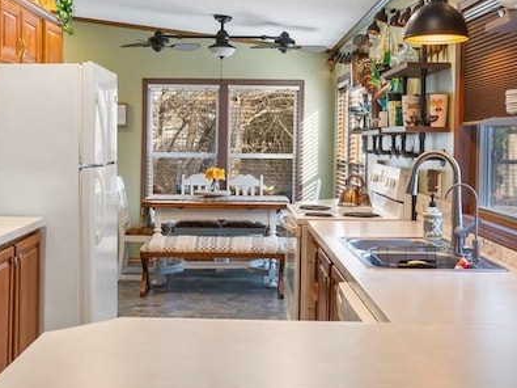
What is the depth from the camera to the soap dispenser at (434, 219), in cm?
284.4
